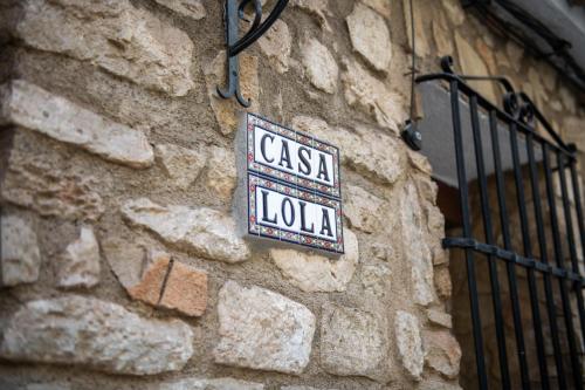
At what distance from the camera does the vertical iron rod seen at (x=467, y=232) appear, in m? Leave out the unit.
2.2
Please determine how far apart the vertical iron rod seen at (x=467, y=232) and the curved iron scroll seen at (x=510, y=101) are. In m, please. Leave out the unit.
0.5
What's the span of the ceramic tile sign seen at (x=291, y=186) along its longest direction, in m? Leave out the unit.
0.3
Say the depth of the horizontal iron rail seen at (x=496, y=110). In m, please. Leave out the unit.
2.4
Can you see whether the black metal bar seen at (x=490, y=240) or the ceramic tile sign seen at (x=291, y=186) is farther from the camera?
black metal bar
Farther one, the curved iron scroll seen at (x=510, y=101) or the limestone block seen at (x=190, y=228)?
curved iron scroll
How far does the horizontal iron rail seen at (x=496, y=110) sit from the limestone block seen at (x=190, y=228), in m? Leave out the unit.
1.0
